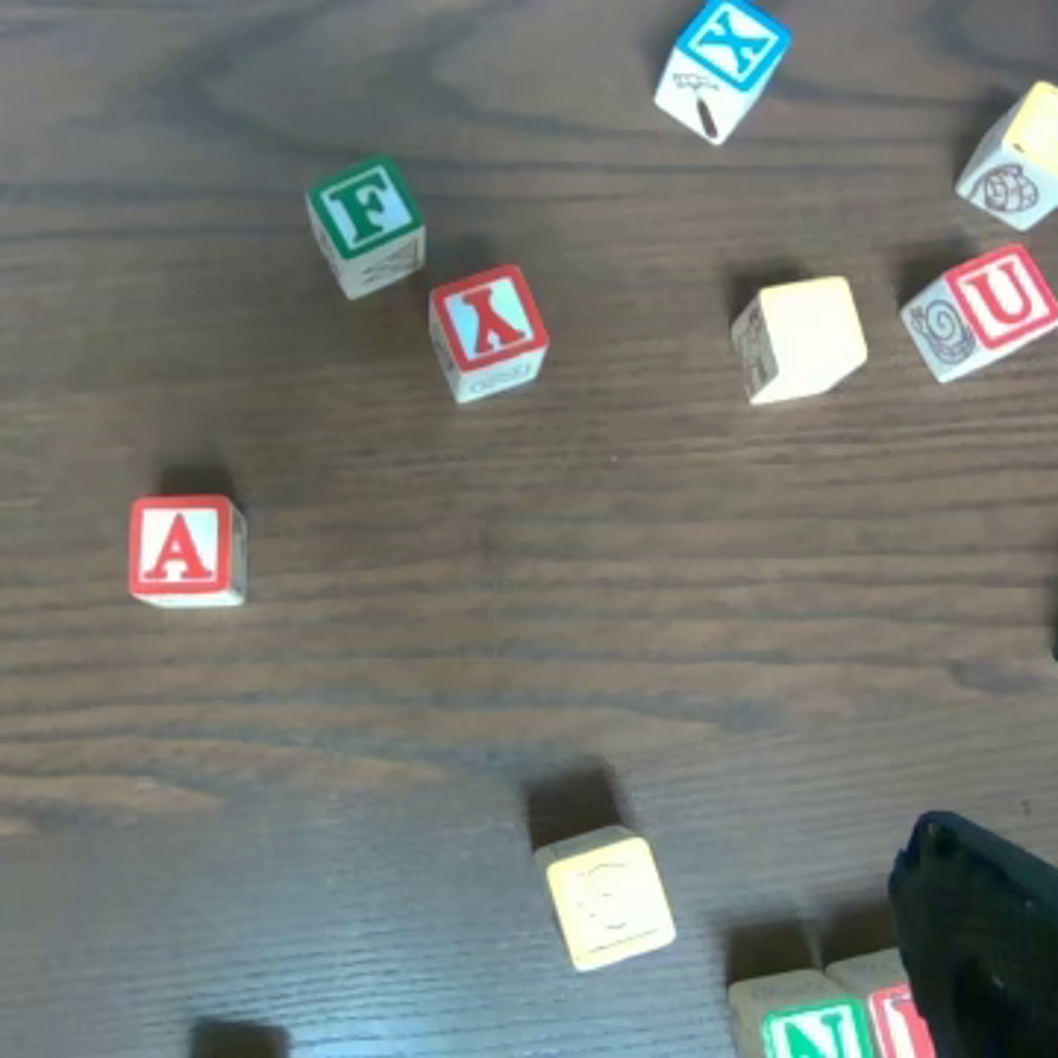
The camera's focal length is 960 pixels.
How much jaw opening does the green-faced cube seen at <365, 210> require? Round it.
3 cm

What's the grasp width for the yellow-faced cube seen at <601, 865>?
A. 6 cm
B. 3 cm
B.

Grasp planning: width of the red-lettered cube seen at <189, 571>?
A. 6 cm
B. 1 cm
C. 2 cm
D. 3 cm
D.

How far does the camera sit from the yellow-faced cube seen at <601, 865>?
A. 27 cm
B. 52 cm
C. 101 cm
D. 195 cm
A.

